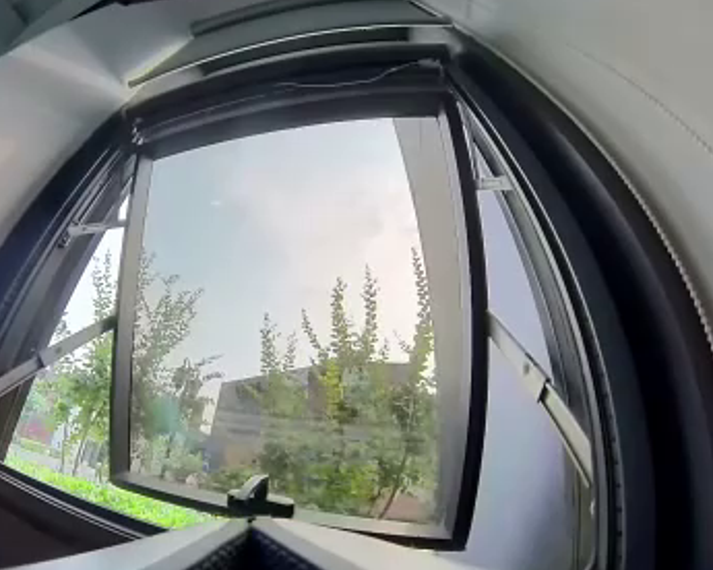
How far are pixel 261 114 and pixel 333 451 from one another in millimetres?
669

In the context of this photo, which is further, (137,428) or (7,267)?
(137,428)

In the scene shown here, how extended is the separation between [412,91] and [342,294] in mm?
418

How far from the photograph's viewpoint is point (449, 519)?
0.421 meters

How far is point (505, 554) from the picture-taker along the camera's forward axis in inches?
14.72

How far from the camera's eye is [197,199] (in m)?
0.616

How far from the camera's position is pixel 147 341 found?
1.726 ft

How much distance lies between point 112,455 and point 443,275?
28.42 inches

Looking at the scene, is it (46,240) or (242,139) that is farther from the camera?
(242,139)

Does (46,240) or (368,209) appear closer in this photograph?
(46,240)

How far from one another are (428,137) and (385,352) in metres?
0.425

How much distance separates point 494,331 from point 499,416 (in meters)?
0.119

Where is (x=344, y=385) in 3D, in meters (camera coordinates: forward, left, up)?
(0.510, 0.016, -0.164)

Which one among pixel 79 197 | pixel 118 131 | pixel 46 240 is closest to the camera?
pixel 46 240

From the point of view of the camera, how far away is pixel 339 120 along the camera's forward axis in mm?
650

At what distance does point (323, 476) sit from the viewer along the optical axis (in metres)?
0.467

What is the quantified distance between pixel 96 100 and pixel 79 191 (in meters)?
0.256

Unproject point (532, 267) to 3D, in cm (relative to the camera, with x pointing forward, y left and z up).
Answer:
(40.8, -22.1, 2.9)

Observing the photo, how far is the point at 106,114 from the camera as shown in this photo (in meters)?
0.545

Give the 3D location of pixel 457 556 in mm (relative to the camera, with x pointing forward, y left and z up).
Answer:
(389, -191, -398)

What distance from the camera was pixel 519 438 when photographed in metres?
0.403

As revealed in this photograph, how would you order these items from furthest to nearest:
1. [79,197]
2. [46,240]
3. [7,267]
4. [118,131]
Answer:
[118,131], [79,197], [46,240], [7,267]

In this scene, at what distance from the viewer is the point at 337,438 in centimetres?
48.7
